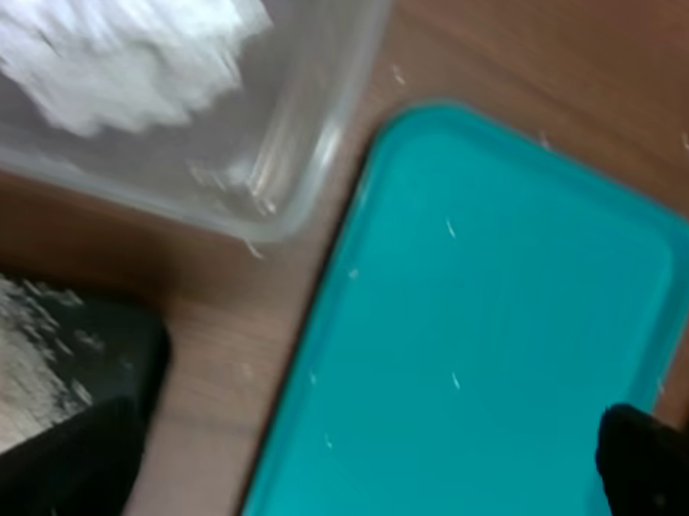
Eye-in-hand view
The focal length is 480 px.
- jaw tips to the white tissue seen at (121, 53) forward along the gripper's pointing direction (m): 0.176
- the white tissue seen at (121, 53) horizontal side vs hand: left
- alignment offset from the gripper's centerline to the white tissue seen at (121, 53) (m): 0.120 to the left and 0.058 up
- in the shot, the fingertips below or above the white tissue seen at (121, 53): below
